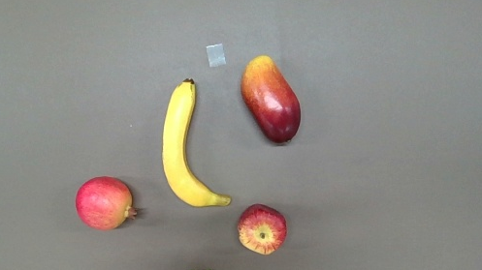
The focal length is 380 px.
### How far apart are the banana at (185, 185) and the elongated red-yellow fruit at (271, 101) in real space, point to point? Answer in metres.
Estimated: 0.166 m.

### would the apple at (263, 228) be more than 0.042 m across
Yes

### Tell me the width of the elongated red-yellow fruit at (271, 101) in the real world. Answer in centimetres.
Around 5.9 cm, I'd say.

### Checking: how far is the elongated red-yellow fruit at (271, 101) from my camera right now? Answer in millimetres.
Estimated at 490 mm.

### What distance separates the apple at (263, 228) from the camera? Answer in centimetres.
Its depth is about 51.5 cm.

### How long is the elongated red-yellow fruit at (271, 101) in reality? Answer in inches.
My estimate is 4.5 in.

